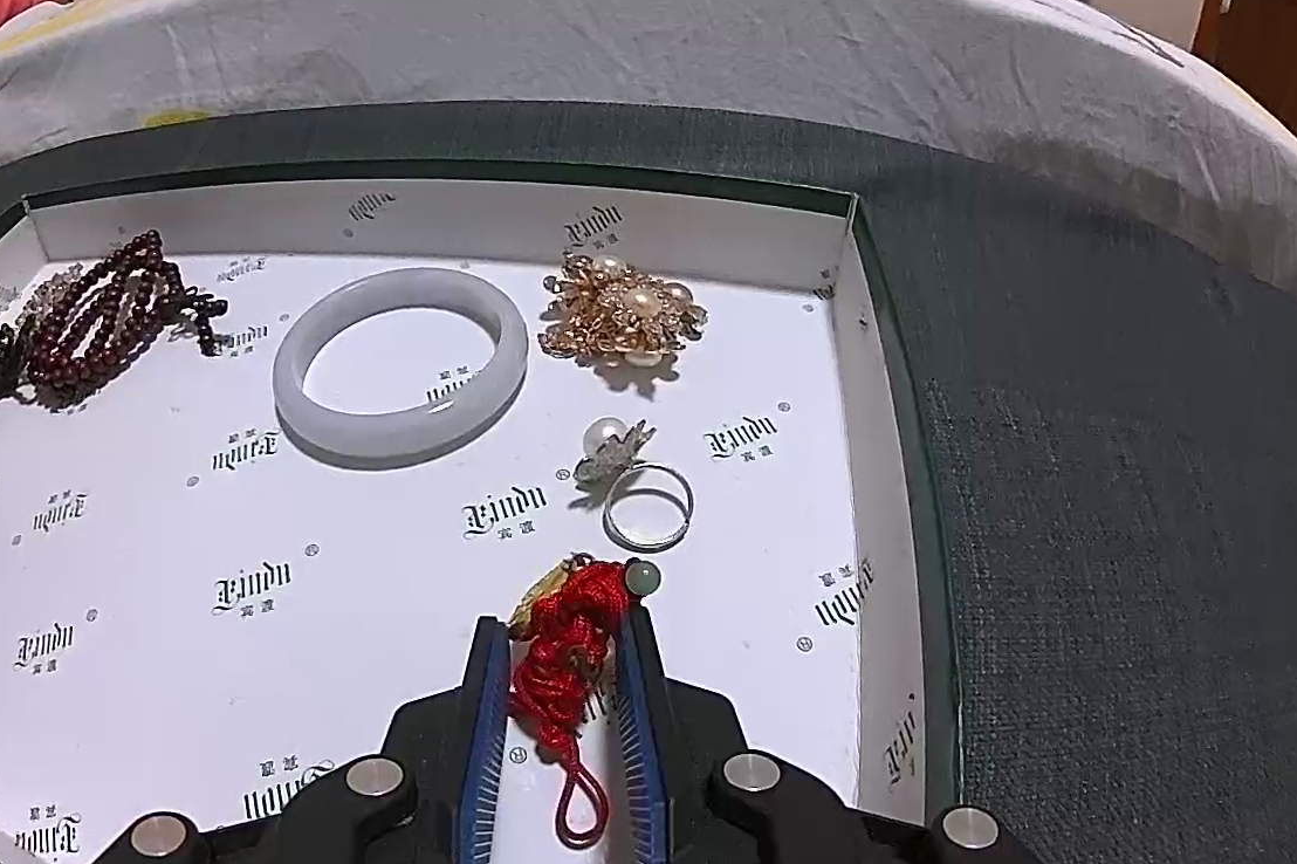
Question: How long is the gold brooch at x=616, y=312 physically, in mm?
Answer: 41 millimetres.

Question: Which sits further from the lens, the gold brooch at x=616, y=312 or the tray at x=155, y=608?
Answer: The gold brooch.

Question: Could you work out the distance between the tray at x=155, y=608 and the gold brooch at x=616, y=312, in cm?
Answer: 13.3 centimetres.

